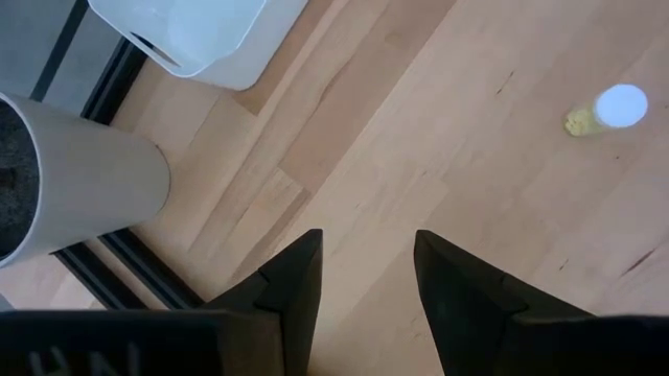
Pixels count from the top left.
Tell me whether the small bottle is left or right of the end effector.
Right
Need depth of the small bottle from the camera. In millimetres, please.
209 mm
